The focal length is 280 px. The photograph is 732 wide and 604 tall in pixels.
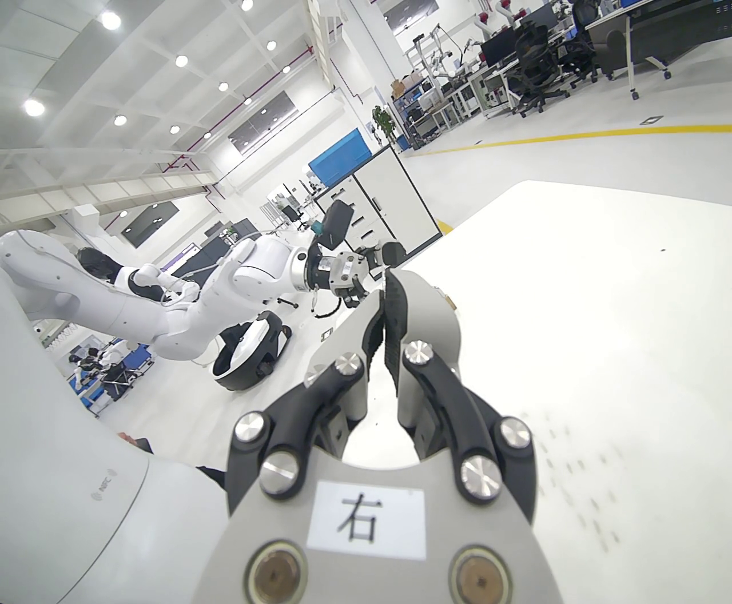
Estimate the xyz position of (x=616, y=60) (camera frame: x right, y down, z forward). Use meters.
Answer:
(2.582, -2.432, 2.728)

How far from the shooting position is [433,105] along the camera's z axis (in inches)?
218.86

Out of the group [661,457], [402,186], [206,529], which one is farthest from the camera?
[402,186]

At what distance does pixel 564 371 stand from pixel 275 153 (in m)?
6.785

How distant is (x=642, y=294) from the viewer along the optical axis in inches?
11.28

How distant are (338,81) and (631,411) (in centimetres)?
718.8

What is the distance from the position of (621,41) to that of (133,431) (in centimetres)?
715.1

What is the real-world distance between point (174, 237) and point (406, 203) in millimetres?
5903

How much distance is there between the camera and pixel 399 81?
5201 mm

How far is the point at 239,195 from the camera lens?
5.932m

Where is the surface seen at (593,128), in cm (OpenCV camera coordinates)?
(191.3, -138.4, 234.1)

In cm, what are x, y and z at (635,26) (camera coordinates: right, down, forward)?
(216.6, -217.8, 202.1)

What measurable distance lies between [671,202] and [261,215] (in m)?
6.705

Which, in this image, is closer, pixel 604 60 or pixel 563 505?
pixel 563 505

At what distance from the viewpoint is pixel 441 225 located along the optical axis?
276.7 cm

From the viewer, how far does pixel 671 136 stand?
1.598 metres

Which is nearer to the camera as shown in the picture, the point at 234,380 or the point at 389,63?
the point at 234,380

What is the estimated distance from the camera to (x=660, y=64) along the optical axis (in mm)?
2140

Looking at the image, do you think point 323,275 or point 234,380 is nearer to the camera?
point 323,275

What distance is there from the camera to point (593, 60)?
3295 mm

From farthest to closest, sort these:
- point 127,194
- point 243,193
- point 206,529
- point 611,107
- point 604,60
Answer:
1. point 243,193
2. point 127,194
3. point 604,60
4. point 611,107
5. point 206,529

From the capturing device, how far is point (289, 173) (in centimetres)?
605.4

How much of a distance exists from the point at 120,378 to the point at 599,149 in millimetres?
6705
